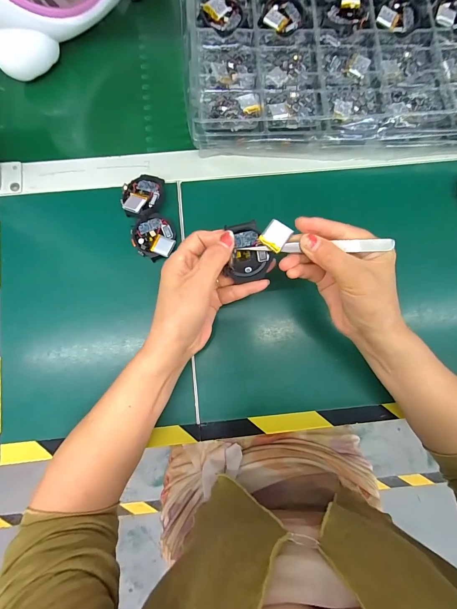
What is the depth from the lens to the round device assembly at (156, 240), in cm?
32.7
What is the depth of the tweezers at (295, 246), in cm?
24.4
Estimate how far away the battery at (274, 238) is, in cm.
24.3
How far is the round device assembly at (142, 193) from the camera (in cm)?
32.9
